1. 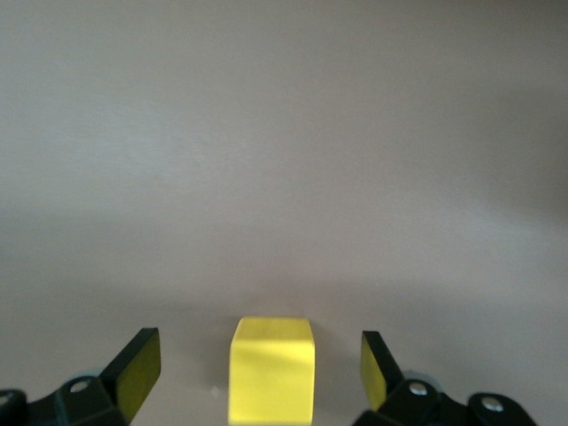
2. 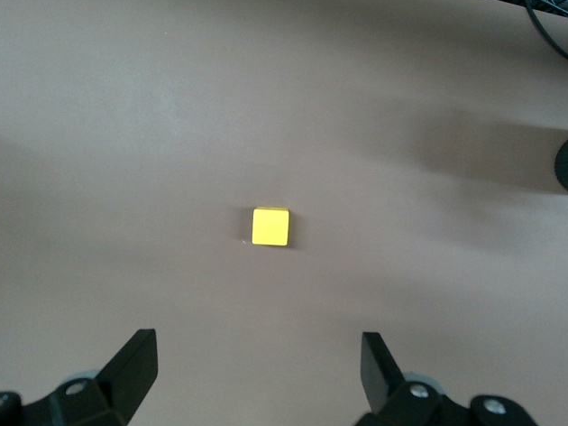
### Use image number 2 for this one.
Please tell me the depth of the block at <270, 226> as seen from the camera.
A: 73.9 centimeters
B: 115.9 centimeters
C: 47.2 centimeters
C

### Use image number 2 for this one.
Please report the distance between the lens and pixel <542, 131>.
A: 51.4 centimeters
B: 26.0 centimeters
A

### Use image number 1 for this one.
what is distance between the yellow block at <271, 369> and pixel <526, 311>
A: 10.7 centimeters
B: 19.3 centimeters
B

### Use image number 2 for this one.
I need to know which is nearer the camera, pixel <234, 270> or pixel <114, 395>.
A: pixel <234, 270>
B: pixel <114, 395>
B

